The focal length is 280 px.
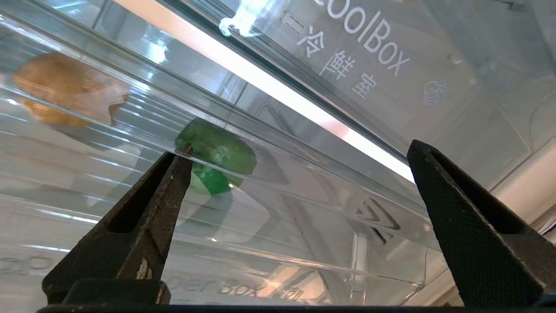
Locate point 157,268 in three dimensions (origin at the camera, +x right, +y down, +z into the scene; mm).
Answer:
(-35, 33, 83)

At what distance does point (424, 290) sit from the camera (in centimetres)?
28.3

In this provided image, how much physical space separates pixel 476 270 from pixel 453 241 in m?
0.011

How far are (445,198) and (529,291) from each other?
0.034 m

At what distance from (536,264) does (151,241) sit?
98 millimetres

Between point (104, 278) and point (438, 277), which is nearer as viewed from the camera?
point (104, 278)

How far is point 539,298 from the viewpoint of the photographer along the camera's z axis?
0.202 ft

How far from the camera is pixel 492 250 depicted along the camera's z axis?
0.073 meters

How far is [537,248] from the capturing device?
0.230 feet

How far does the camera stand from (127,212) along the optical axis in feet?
0.267

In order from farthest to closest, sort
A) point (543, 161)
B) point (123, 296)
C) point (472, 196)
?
point (543, 161), point (472, 196), point (123, 296)

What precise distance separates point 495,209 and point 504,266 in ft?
0.068

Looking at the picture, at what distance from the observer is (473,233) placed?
8.0cm

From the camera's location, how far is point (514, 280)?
0.067 metres

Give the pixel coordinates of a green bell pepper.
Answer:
(217, 157)

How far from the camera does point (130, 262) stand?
0.219 ft

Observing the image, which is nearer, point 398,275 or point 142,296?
point 142,296

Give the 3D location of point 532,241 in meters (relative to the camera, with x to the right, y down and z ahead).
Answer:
(0.067, 0.022, 0.072)
